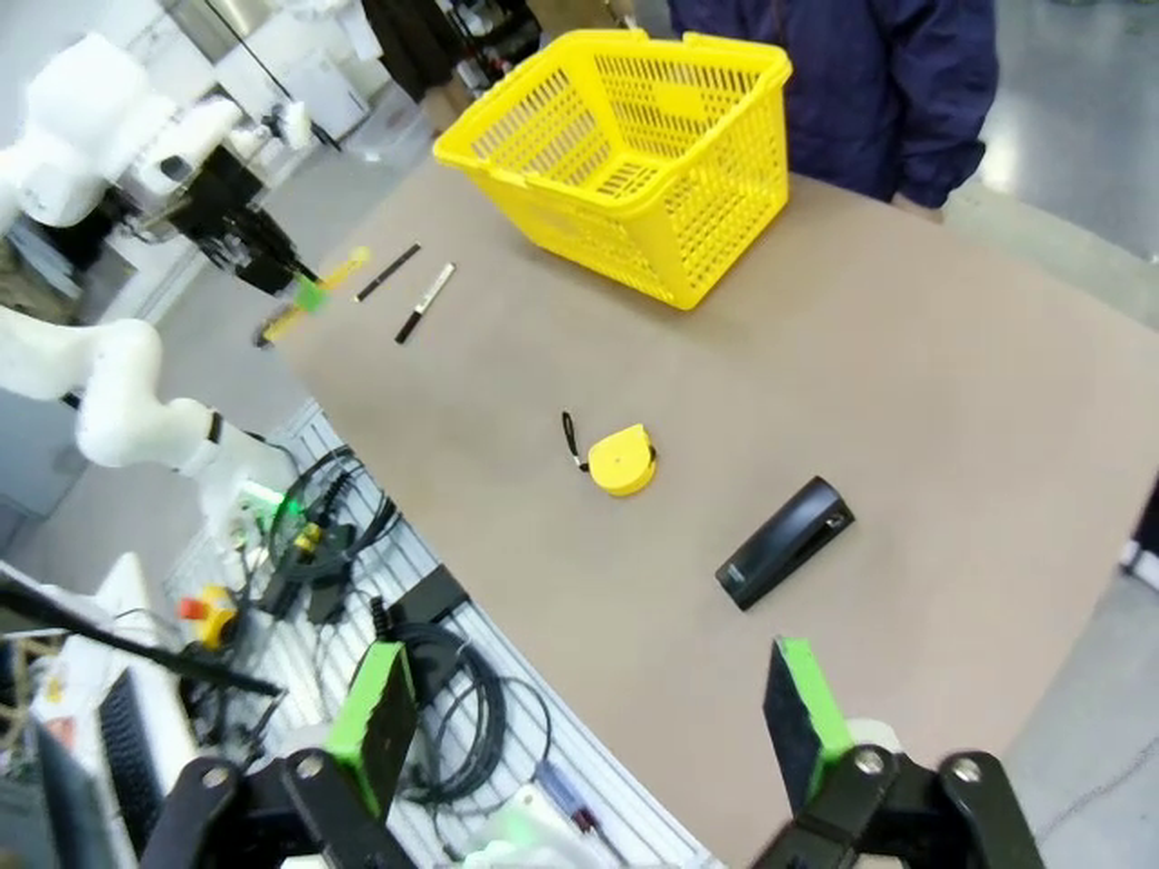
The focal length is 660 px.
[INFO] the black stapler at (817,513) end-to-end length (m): 0.111
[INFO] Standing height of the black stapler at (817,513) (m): 0.051
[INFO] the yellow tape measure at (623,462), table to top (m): 0.024
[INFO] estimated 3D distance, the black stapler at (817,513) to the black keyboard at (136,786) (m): 1.053
